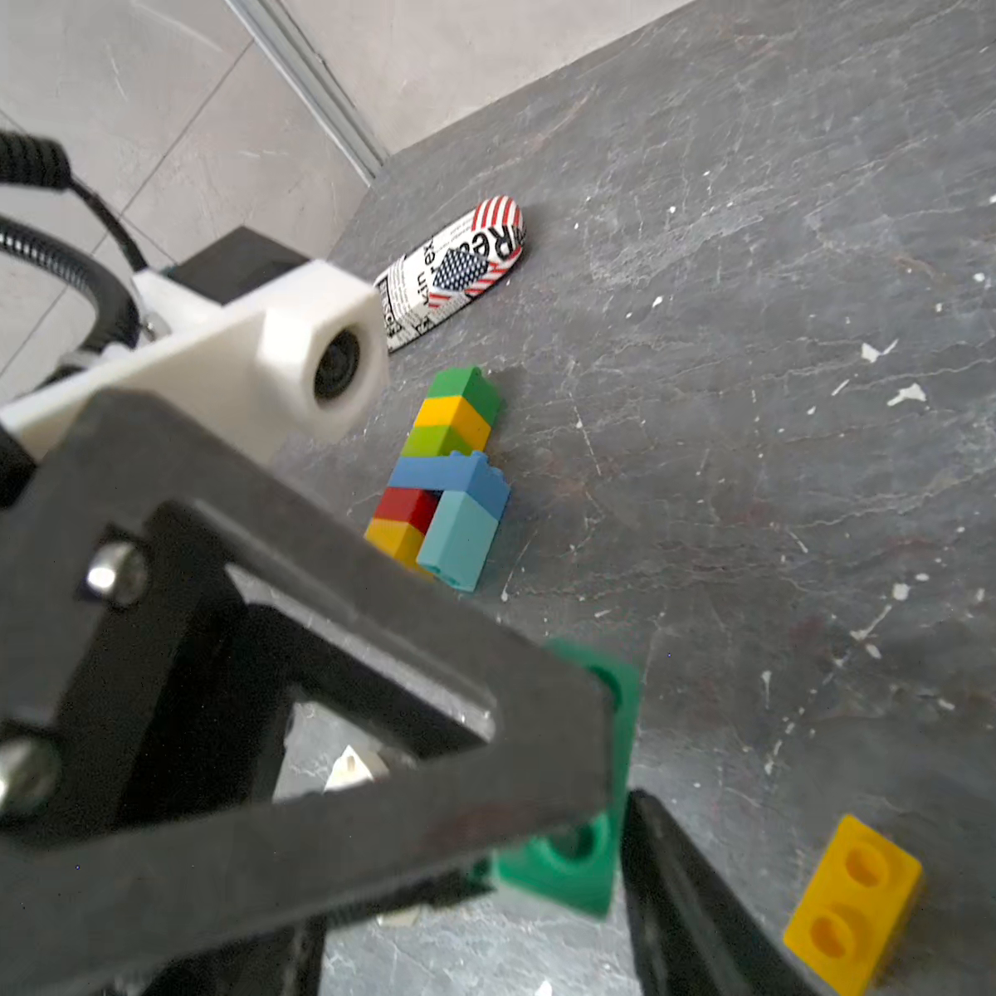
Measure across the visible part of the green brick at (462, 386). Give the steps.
Real size ≈ 4.2 cm
Opposite edges: (437, 375), (501, 404)
Size in pixels = √((501 − 437)² + (404 − 375)²) = 70 px
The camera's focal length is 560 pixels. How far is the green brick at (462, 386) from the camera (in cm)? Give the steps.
Depth = focal length × real size ÷ size in pixels = 560 × 4.2 ÷ 70 = 33.6 cm
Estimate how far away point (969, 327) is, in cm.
20.6
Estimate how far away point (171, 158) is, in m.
0.607
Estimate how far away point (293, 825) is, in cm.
6.5
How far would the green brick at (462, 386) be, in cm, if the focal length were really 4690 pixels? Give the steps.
Depth = focal length × real size ÷ size in pixels = 4690 × 4.2 ÷ 70 = 281.4 cm
